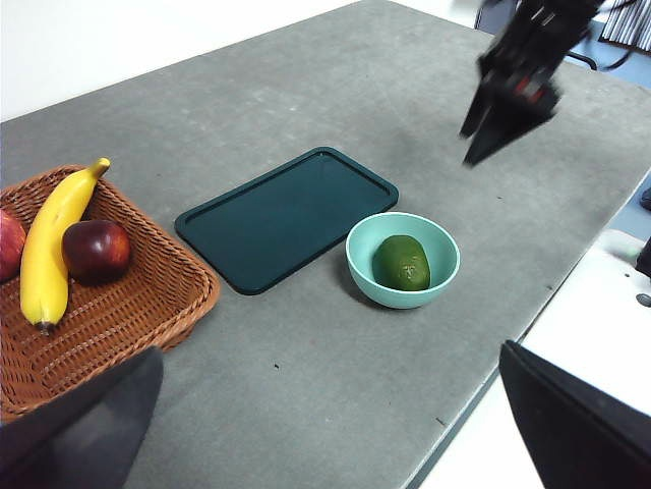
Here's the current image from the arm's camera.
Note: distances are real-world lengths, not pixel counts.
distance from the spot at 312,218 to the spot at 494,473? Around 347 mm
How far off is the dark tray at 286,214 from whoever took this picture? Around 600 mm
For the wicker basket at 103,307 and the spot at 312,218, which is farther from the camera? The spot at 312,218
I'd like to know which is nearer the camera: the spot at 456,415 or the spot at 578,143. The spot at 456,415
Is the spot at 494,473 less than 600 mm from the camera? Return a boolean. True
Estimate the camera's range to the spot at 417,31. Around 1064 mm
